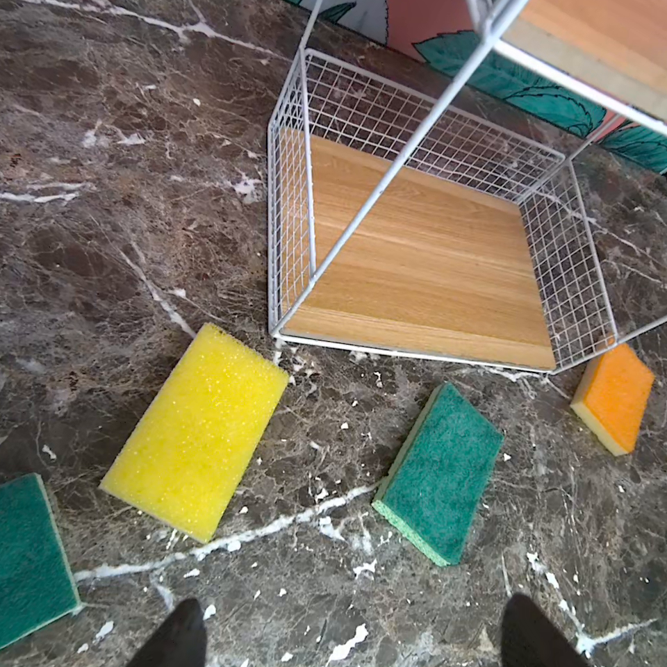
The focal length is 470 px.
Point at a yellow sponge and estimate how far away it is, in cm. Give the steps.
Position in the image: (176, 473)
Edge pixels: (153, 515), (245, 347)
Span in the image = √((245 - 153)² + (515 - 347)²) = 192 px
True span ≈ 11.4 cm
Depth = focal length × true span / span in the image = 470 × 11.4 / 192 = 27.9 cm
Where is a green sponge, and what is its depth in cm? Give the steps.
Position in the image: (430, 490)
Edge pixels: (409, 540), (480, 415)
Span in the image = √((480 - 409)² + (540 - 415)²) = 144 px
True span ≈ 11.7 cm
Depth = focal length × true span / span in the image = 470 × 11.7 / 144 = 38.2 cm
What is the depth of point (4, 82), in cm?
33.4
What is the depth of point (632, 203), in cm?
70.7
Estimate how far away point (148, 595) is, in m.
0.267
